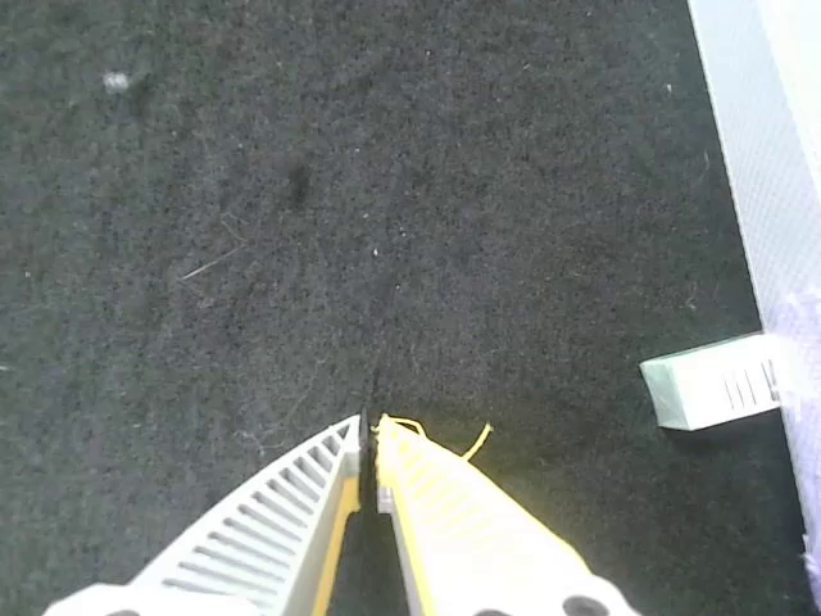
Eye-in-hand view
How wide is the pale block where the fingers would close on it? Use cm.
roughly 1.9 cm
